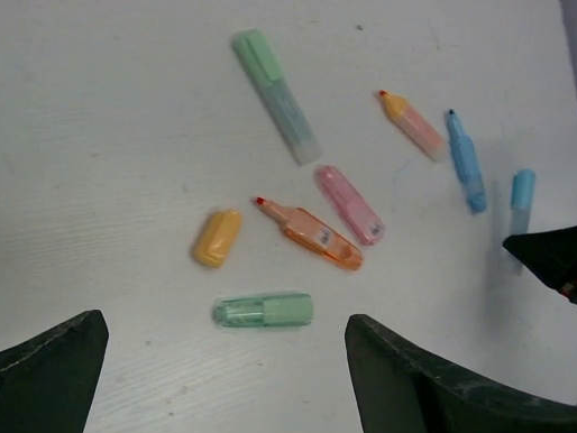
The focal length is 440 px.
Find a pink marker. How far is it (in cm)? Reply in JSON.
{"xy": [356, 213], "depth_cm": 39.7}
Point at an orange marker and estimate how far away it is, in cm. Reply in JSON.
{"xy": [301, 227], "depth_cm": 36.8}
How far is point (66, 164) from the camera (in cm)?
29.8
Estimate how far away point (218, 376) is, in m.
0.34
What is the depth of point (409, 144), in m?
0.45
